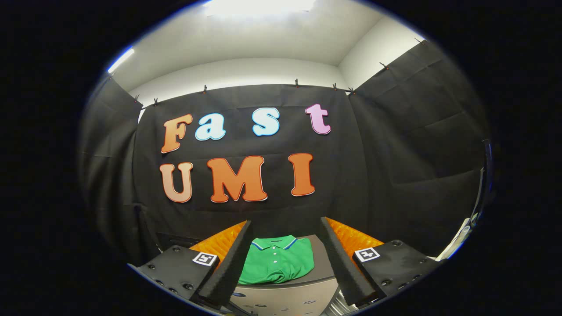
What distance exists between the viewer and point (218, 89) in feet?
3.34

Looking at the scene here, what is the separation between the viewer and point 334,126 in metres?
1.06

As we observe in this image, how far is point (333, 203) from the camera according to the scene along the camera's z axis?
3.087 feet

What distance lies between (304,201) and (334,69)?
2.40 m

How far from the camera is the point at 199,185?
2.702 feet

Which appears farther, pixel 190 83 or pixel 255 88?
pixel 190 83

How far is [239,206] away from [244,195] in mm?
91

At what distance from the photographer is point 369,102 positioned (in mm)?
980

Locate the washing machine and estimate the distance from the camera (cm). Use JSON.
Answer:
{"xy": [322, 263], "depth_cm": 32.4}

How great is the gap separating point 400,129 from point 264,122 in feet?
3.20

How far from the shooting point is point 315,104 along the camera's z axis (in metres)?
1.09

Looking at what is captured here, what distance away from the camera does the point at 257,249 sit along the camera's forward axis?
389 mm

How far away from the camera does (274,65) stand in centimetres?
158.7

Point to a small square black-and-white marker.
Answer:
[204, 258]

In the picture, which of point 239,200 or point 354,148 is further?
point 354,148

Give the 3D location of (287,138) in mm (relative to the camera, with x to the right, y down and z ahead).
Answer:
(17, -203, 970)

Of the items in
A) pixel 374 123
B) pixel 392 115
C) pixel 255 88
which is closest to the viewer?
pixel 392 115

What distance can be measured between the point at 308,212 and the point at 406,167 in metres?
0.76

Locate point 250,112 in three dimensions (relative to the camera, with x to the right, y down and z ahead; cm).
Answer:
(-25.9, -44.2, 98.7)
